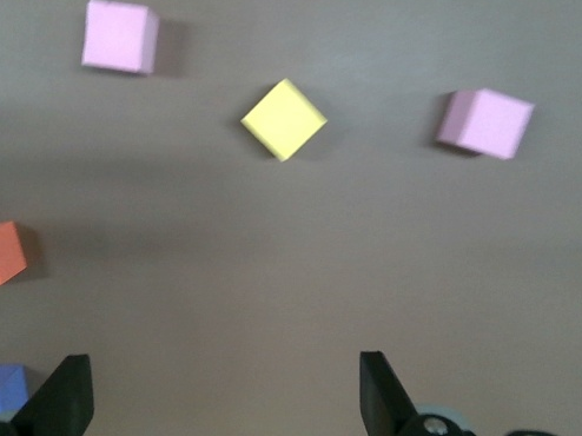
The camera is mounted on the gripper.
Would shifting the yellow block located at [284, 119] a little to the right in the picture bring it closer to the pink block located at [121, 31] there?
Answer:
No
Sweeping your gaze from the left side of the picture, which of the pink block located at [121, 31] or the yellow block located at [284, 119] would you notice earlier?
Answer:
The pink block
If the items were numbered upward starting from the bottom of the picture, which of the yellow block located at [284, 119] or the pink block located at [121, 31] gets the smaller number?
Answer:
The yellow block
